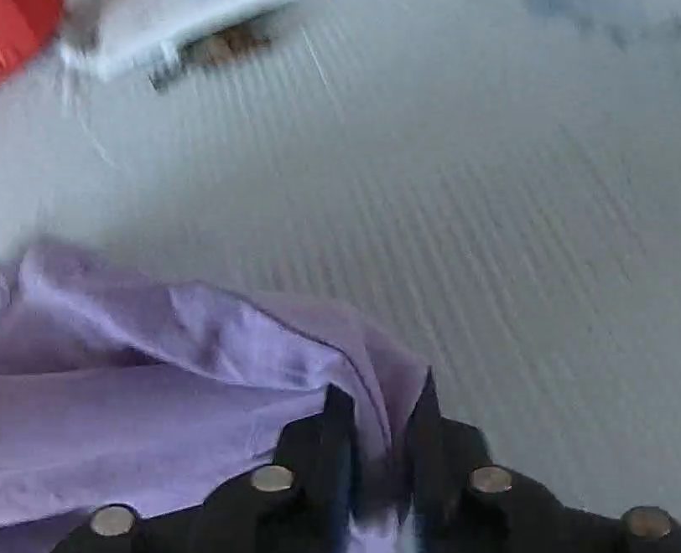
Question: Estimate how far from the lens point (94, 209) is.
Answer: That's 32.4 centimetres.

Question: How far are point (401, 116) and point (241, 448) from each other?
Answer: Somewhere around 23.3 centimetres.

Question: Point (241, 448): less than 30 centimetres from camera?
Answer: Yes.

